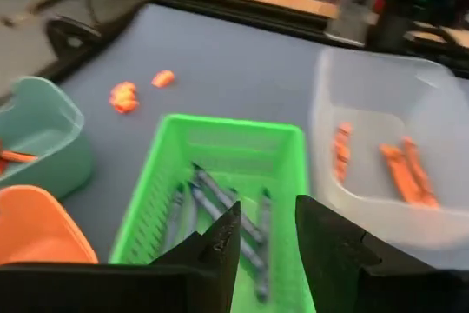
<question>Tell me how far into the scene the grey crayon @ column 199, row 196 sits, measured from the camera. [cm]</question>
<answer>23.1 cm</answer>
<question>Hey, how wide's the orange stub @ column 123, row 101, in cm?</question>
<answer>2.9 cm</answer>
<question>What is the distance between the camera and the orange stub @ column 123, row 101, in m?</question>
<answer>0.309 m</answer>
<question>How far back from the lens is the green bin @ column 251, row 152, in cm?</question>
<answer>24.7 cm</answer>
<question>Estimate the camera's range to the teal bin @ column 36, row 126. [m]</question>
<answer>0.267 m</answer>
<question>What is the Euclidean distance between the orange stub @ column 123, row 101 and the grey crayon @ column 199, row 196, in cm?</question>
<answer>15.4 cm</answer>
